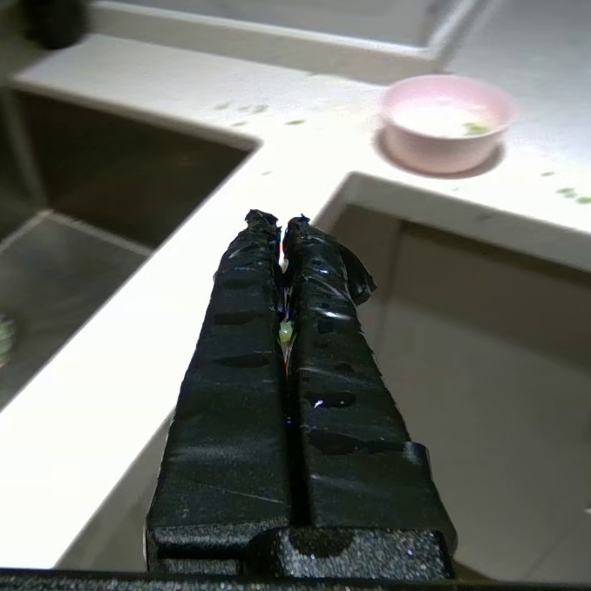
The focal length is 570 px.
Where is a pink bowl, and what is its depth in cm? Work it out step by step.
Pixel: (446, 110)
Edge pixels: (384, 124), (509, 124)
Apparent span = 509 − 384 = 125 px
Actual span ≈ 11.8 cm
Depth = focal length × actual span ÷ apparent span = 570 × 11.8 ÷ 125 = 53.8 cm
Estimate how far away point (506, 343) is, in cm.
60.5
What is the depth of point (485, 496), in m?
0.819
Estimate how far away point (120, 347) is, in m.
0.406
